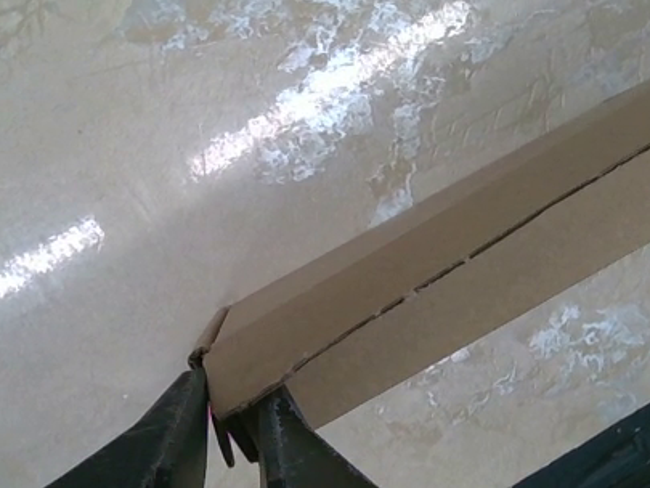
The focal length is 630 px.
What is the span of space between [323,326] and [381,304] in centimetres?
1.4

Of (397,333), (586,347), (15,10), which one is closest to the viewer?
(397,333)

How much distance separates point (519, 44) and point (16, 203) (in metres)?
0.233

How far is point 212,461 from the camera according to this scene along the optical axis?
10.82 inches

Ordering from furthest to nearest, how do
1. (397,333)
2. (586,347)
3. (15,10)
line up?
(586,347)
(15,10)
(397,333)

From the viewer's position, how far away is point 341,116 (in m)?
0.282

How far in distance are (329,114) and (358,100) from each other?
1.4cm

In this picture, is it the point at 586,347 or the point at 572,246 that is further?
the point at 586,347

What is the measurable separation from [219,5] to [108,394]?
0.584ft

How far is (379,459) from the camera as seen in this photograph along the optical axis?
0.285 metres

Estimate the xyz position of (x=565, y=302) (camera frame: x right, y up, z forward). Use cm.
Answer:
(11.0, -2.7, 29.7)

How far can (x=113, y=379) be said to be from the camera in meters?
0.269

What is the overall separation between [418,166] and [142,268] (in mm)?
131

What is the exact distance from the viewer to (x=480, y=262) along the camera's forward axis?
14.8cm

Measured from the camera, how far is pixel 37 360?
0.869ft

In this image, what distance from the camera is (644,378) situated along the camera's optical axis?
30.2 centimetres

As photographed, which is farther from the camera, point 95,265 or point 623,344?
point 623,344

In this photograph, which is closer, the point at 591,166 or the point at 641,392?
the point at 591,166

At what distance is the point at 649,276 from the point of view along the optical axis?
0.989 ft

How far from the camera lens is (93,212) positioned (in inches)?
10.55

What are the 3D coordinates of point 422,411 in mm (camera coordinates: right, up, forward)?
(45, -77, 288)

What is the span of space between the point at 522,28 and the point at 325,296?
7.80 inches

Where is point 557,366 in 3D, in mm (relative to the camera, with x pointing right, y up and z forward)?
(107, -57, 296)
